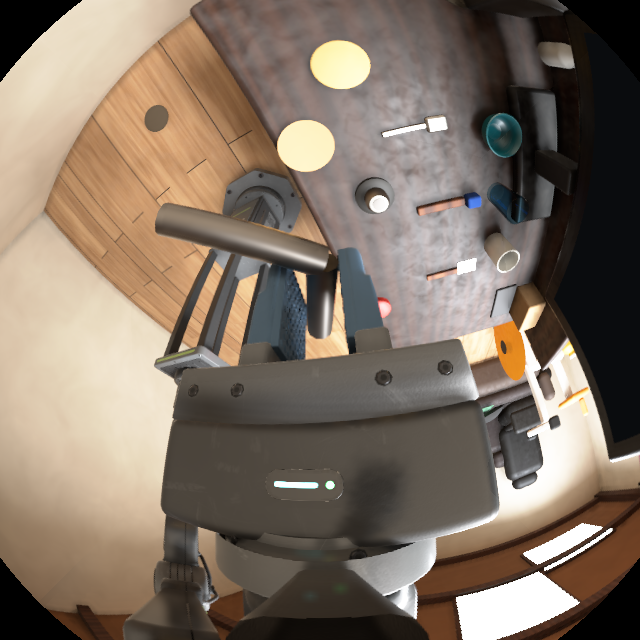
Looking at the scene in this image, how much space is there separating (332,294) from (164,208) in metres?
0.092

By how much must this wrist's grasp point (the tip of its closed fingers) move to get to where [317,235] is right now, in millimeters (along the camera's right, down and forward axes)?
(-14, -430, 1101)

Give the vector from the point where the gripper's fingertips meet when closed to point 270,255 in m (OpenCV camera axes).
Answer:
(-0.022, -0.006, -0.030)

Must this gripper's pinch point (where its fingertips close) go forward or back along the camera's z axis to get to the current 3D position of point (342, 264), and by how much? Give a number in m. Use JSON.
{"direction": "back", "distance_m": 0.025}

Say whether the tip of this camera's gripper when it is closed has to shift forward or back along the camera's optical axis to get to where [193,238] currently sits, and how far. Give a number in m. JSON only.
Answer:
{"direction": "back", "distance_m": 0.040}

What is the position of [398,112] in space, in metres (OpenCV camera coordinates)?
(0.124, -0.327, 0.264)

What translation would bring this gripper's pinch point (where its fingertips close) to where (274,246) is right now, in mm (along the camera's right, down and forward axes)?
(-20, -10, -32)

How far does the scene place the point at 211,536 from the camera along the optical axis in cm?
144.5

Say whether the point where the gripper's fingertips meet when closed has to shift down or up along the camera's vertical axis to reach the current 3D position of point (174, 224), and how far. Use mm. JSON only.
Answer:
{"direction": "up", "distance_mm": 19}

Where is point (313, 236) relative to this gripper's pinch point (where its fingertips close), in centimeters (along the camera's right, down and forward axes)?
(-3.5, -42.6, 110.6)

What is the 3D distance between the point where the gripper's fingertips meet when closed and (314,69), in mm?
345

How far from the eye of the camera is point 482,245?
45.9 cm

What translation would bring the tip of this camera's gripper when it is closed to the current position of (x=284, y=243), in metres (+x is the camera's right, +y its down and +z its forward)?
(-0.015, -0.011, -0.031)

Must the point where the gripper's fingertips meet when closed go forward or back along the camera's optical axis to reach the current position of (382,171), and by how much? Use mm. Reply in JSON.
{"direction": "forward", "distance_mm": 223}

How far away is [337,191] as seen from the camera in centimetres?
38.6

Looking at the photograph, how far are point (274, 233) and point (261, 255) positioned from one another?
11mm

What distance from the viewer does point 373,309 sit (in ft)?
0.279

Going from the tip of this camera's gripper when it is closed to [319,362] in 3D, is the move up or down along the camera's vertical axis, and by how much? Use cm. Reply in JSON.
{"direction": "down", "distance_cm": 3.4}

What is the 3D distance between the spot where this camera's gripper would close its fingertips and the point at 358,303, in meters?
0.047
